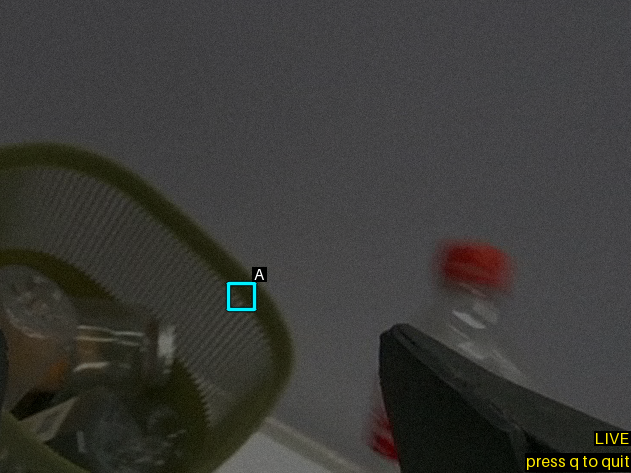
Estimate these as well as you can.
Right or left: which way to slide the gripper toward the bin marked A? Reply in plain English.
The answer is right.

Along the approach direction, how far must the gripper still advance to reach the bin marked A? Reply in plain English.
21.4 centimeters more.

